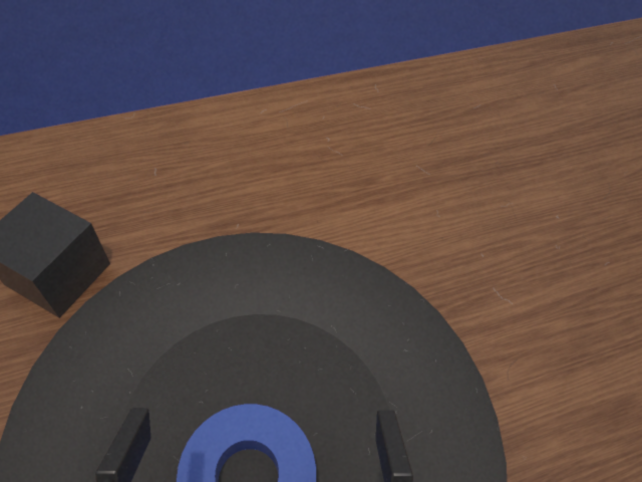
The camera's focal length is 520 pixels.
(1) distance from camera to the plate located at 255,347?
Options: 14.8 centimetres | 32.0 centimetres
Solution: 32.0 centimetres
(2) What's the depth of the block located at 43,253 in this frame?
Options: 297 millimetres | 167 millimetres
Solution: 297 millimetres
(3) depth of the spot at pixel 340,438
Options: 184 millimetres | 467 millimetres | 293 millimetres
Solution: 293 millimetres
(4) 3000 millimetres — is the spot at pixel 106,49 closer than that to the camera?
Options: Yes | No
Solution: Yes
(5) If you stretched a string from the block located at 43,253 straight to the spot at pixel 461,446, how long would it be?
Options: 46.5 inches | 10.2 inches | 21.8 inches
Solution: 10.2 inches
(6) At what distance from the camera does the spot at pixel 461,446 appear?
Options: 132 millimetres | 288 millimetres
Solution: 288 millimetres
